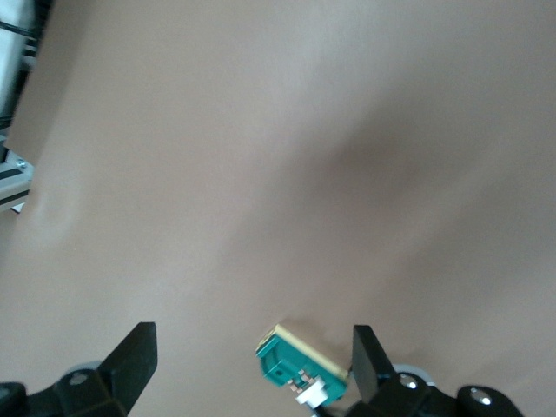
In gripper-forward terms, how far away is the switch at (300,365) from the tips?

8.9 in

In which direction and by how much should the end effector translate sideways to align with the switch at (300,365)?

right 1.5 in

